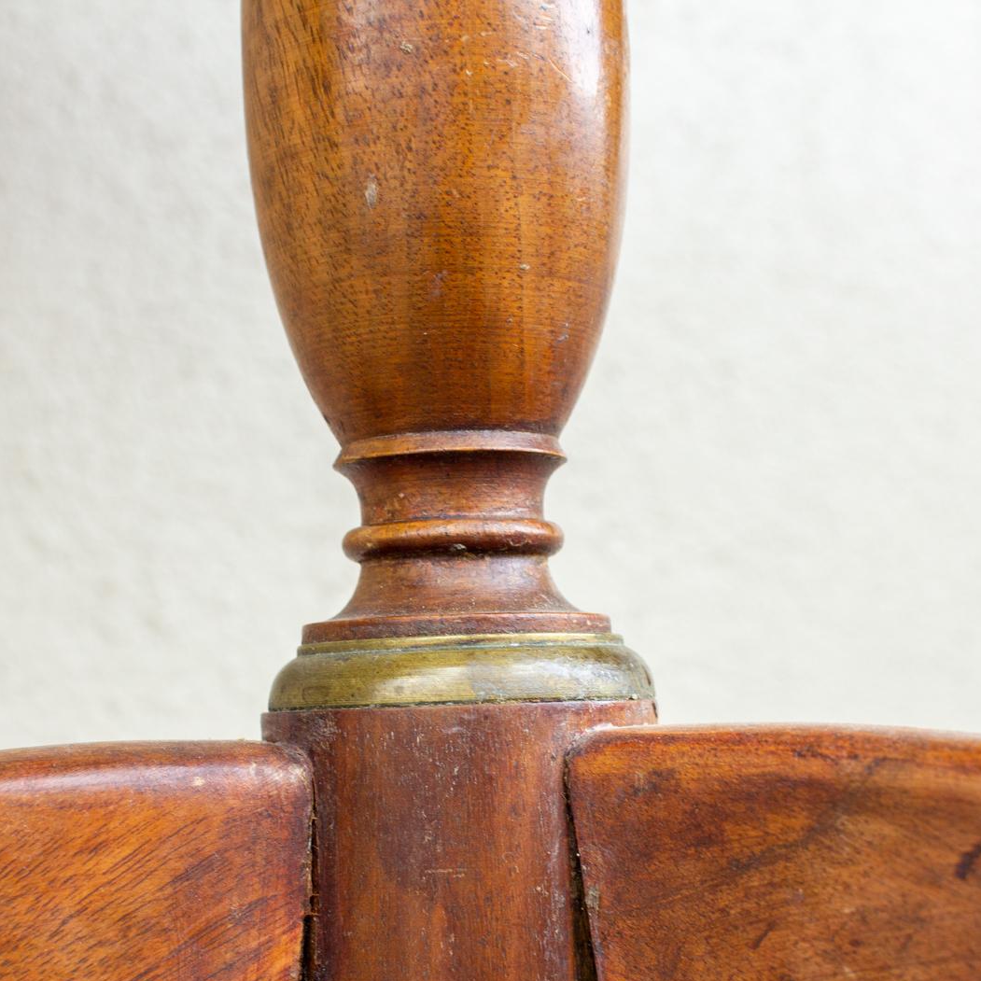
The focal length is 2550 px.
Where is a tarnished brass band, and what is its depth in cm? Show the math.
Pixel: (461, 673)
Endpoints: (274, 680), (644, 665)
Apparent size = sqrt((644 - 274)^2 + (680 - 665)^2) = 370 px
Actual size ≈ 6.3 cm
Depth = focal length * actual size / apparent size = 2550 * 6.3 / 370 = 43.4 cm
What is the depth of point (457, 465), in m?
0.448
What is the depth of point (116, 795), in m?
0.420
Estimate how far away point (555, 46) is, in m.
0.427
